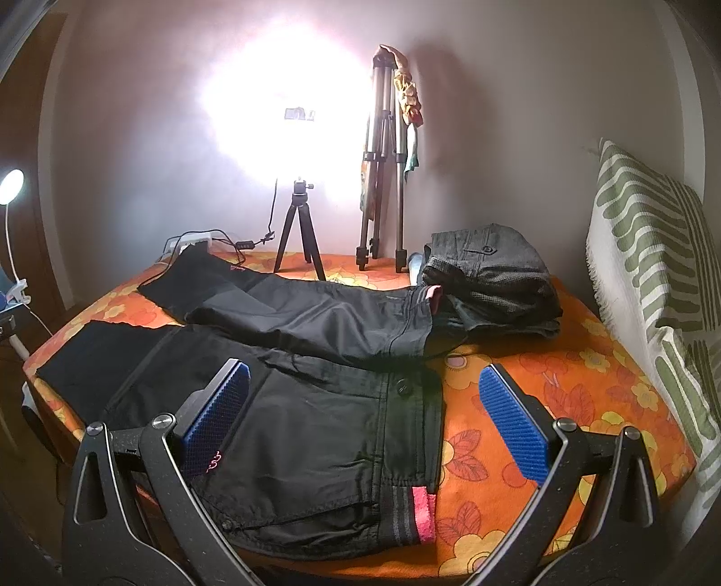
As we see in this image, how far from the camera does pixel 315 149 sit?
53.9cm

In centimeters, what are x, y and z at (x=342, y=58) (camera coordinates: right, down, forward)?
(-4.4, -51.4, 47.7)

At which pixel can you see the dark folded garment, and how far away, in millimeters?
[491,275], 381 millimeters

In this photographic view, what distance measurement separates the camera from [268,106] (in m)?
0.54

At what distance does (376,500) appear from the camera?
16.7cm

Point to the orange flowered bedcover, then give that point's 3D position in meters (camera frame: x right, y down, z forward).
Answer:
(563,387), at (0.269, 0.138, 0.281)

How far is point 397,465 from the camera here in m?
0.20

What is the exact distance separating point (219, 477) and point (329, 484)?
0.10m

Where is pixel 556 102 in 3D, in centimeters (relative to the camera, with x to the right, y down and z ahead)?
(48.5, -45.4, 45.0)

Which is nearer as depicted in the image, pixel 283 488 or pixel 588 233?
pixel 283 488

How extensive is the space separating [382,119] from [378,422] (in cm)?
53.7

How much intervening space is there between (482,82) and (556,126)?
0.22m

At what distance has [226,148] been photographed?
60.4cm

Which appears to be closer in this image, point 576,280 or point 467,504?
point 467,504

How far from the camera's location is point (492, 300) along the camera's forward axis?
365 millimetres

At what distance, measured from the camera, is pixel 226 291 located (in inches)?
17.72

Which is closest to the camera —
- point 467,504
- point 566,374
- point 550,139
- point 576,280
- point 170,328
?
point 467,504

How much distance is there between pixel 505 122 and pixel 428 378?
59.3 centimetres

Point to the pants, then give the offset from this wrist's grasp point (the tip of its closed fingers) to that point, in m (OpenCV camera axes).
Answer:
(288, 405), offset (-0.078, 0.091, 0.137)

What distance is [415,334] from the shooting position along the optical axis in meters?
0.33
